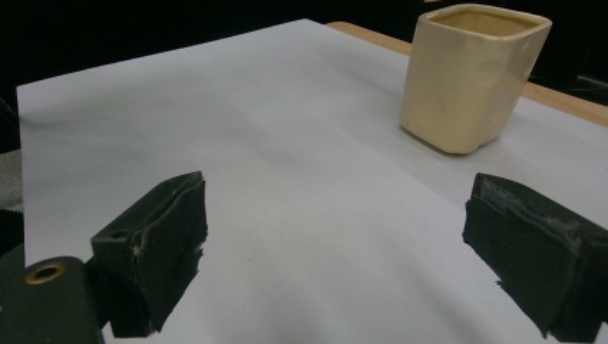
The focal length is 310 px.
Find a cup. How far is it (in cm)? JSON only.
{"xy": [478, 40], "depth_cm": 22.0}
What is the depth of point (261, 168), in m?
0.285
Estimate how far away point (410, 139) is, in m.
0.313
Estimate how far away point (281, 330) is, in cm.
17.6
